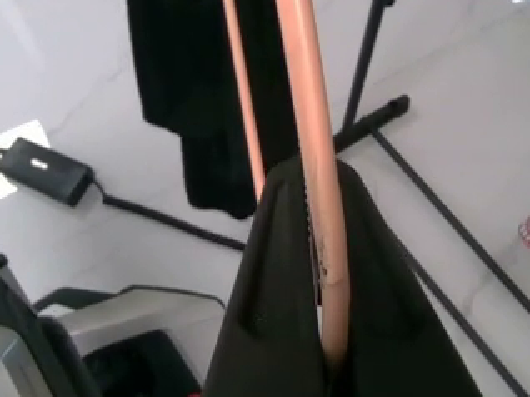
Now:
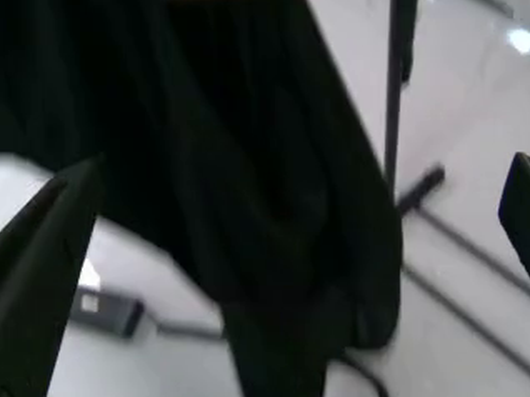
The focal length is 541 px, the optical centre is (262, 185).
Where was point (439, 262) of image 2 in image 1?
[382, 184]
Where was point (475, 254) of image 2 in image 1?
[416, 183]
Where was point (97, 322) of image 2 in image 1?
[45, 184]
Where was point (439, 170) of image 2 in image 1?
[403, 99]
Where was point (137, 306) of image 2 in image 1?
[86, 177]
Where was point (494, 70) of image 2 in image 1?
[481, 11]
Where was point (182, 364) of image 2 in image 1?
[122, 236]
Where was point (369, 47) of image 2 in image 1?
out of view
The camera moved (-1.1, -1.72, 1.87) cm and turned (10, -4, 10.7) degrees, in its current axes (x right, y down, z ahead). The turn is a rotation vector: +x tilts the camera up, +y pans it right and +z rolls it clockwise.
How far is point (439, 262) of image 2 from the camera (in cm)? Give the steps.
Match in image 1: (382, 184)
Lens distortion: small
With the camera's turn undone = (382, 184) rotated by (-10, 4, -10.7) degrees = (430, 253)
Shift in x = 430 - 439 = -9 px, too small to triangulate
Depth by eye: about 122.1 cm
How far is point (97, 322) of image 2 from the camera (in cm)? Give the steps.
Match in image 1: (45, 184)
Lens distortion: small
With the camera's turn undone = (45, 184) rotated by (-10, 4, -10.7) degrees = (96, 315)
Shift in y = 315 - 322 = -7 px, too small to triangulate
Depth by eye: about 120.5 cm
